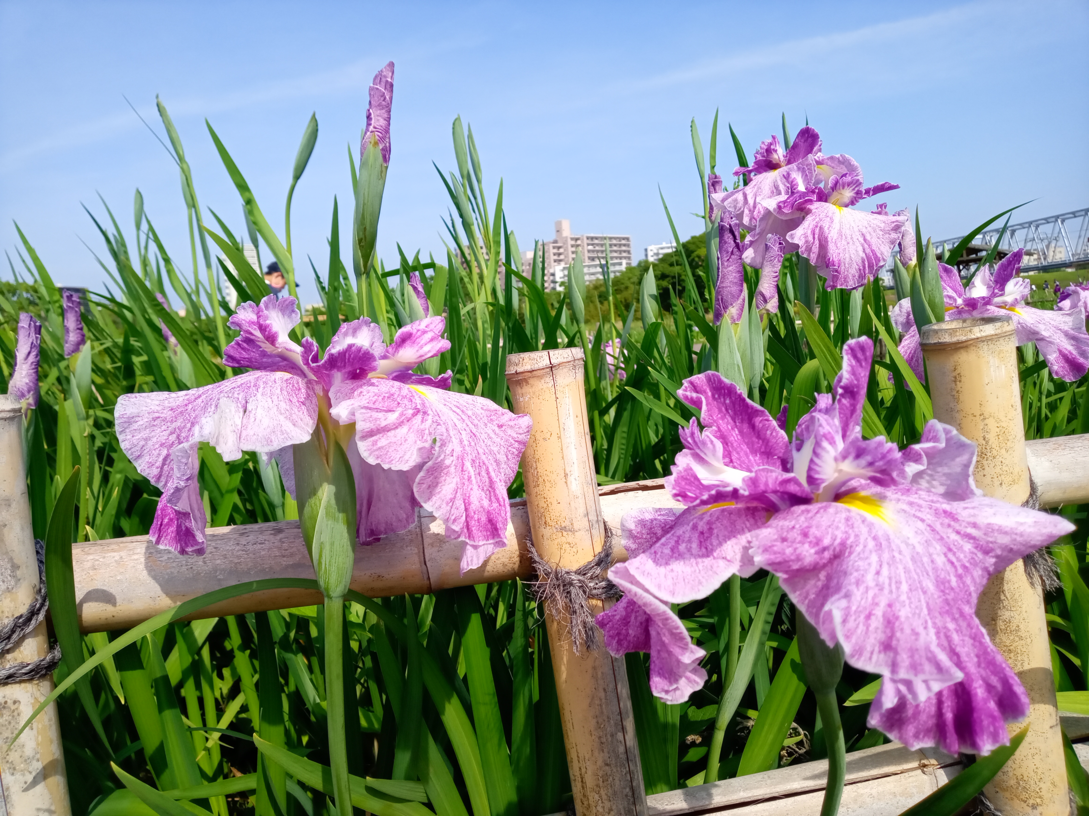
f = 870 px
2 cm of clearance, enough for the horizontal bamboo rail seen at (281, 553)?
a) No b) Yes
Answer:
a) No
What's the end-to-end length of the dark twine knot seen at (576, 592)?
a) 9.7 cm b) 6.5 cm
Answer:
b) 6.5 cm
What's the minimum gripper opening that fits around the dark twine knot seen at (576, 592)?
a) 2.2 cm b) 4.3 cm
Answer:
b) 4.3 cm
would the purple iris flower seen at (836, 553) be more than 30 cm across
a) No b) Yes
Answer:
a) No
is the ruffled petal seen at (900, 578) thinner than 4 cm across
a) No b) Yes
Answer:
a) No
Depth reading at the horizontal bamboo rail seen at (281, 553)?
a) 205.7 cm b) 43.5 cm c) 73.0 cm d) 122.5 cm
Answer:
b) 43.5 cm
